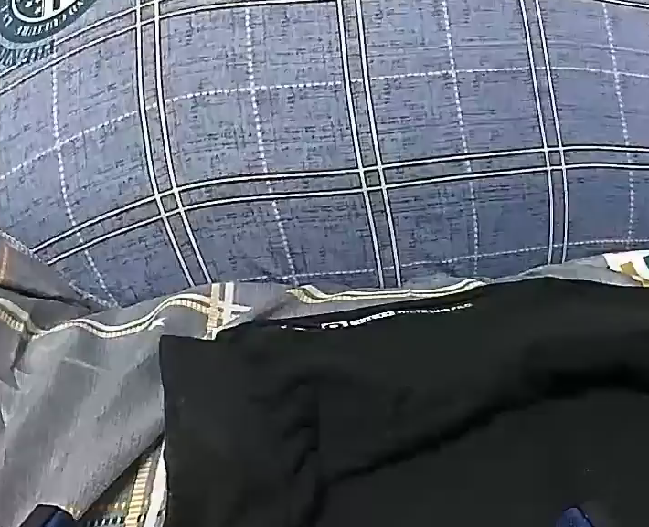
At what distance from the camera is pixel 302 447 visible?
237 millimetres

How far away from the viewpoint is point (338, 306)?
40.2 cm

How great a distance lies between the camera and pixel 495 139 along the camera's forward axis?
1.406ft

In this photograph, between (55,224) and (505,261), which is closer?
(55,224)

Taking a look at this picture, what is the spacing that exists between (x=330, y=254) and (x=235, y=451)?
23.4 centimetres

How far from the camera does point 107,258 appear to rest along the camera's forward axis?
424mm

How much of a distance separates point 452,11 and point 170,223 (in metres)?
0.279

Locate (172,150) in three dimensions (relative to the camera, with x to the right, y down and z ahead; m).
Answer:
(-0.113, -0.087, 0.408)

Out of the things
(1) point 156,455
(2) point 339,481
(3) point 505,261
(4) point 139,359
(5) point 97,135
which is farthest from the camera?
(3) point 505,261

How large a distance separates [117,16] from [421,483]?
39.3 cm

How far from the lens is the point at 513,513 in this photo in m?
0.213

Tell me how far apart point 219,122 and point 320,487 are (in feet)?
0.926

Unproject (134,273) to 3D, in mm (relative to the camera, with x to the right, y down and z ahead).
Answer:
(-150, 5, 432)

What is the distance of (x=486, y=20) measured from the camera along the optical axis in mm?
418

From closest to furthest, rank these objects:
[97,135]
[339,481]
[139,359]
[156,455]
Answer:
1. [339,481]
2. [156,455]
3. [139,359]
4. [97,135]

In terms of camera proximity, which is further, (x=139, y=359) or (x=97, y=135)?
(x=97, y=135)

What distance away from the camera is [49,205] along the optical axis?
0.405 meters

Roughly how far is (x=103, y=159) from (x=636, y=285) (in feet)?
1.432

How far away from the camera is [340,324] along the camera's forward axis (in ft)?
1.208

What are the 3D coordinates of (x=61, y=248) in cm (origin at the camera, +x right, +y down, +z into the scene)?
(-20.8, -1.7, 41.5)

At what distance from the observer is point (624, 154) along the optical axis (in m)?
0.439

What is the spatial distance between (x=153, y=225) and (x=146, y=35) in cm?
15.0

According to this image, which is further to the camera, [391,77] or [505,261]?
[505,261]
